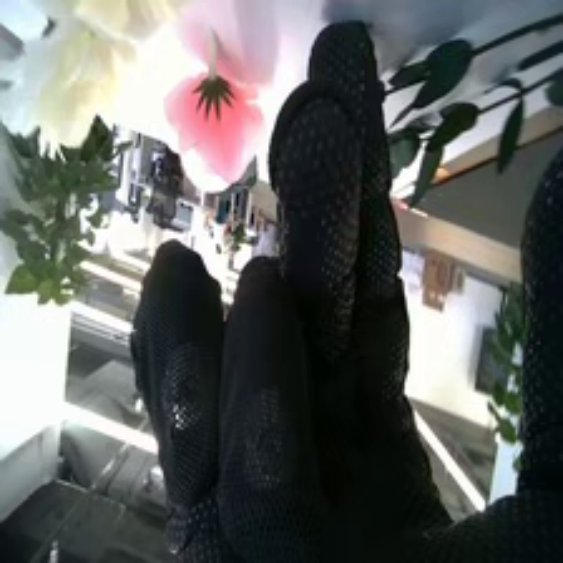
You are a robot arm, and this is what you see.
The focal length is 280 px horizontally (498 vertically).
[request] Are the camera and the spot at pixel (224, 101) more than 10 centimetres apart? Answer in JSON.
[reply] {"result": true}
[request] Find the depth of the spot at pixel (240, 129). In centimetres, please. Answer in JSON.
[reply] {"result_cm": 13.4}
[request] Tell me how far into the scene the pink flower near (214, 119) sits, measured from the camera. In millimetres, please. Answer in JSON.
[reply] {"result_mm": 132}
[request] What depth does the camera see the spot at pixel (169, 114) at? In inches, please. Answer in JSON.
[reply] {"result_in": 5.3}
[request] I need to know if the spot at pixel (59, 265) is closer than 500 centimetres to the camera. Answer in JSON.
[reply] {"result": true}
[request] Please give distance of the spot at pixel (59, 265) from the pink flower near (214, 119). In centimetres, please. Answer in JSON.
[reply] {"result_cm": 315.1}
